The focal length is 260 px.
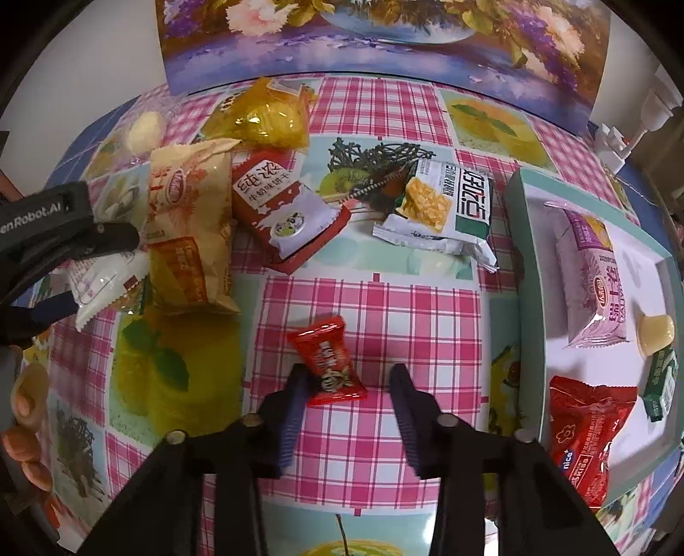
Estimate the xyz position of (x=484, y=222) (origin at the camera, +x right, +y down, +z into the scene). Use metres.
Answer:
(0.074, -0.042, 0.121)

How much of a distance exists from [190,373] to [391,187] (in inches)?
6.74

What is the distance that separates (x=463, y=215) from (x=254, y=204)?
4.44 inches

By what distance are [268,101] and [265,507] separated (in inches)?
9.34

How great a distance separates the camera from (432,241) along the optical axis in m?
0.127

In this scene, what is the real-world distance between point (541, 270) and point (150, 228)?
23.1 centimetres

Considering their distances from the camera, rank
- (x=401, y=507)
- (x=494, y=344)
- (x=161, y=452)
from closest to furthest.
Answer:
(x=161, y=452) → (x=401, y=507) → (x=494, y=344)

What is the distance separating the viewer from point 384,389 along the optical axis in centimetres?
12.5

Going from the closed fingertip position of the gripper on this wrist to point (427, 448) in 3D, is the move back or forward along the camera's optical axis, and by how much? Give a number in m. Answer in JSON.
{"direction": "back", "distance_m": 0.062}

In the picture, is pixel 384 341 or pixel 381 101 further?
pixel 381 101

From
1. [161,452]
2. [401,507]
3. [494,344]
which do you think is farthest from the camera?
[494,344]

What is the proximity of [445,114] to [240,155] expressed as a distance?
19.1 centimetres

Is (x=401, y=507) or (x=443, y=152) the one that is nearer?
(x=401, y=507)

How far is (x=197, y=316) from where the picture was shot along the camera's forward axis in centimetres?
13.8

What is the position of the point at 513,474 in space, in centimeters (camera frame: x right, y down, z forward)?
(4.7, 4.9, 5.1)

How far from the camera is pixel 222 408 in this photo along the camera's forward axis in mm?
122

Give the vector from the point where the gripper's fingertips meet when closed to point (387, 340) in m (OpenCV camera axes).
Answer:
(0.020, -0.017, 0.003)

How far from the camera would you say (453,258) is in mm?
146

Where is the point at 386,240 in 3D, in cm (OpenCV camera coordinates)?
(2.3, -3.5, 14.7)

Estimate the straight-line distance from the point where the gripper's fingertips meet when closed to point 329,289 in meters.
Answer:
0.045

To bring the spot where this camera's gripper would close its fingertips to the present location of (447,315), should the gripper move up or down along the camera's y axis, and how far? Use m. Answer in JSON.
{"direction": "up", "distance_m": 0.029}

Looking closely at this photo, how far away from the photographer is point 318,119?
7.34 inches

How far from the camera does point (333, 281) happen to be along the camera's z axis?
14.3cm

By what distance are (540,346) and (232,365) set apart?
16.0 cm

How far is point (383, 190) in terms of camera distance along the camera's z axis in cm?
16.1

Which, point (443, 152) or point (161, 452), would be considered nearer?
point (161, 452)

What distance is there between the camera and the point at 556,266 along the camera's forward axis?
0.457 ft
